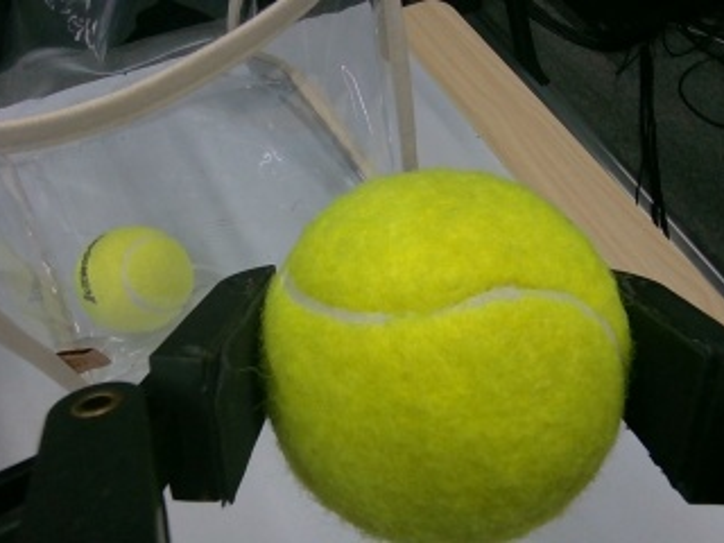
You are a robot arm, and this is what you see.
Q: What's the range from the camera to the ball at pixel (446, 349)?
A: Its depth is about 6.7 cm.
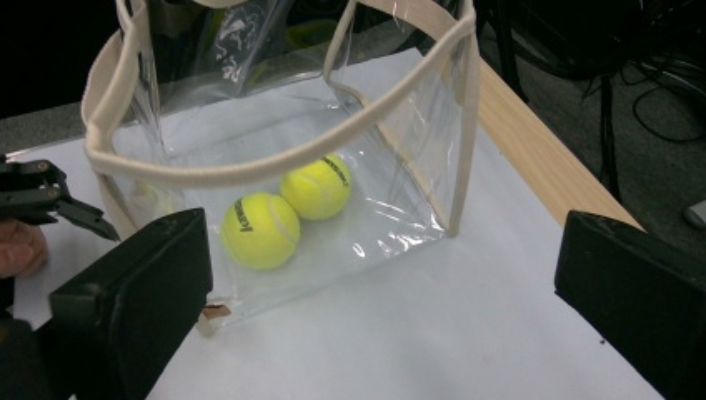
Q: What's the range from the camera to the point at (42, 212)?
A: Its depth is about 24.4 cm.
